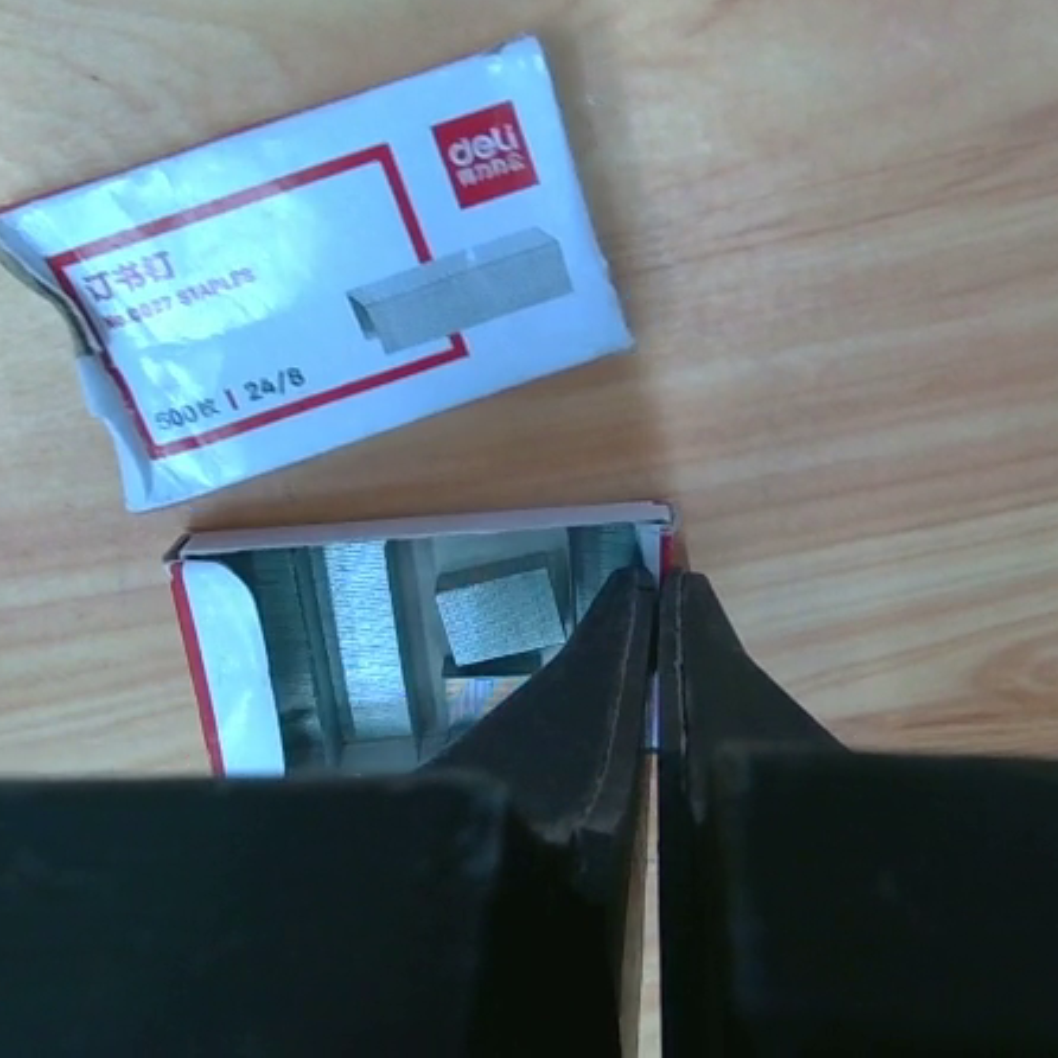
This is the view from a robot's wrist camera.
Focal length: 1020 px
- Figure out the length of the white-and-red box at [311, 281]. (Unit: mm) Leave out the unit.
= 63
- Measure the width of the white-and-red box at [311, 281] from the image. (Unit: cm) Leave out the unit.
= 3.8
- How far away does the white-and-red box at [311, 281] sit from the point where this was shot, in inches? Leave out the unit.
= 4.8
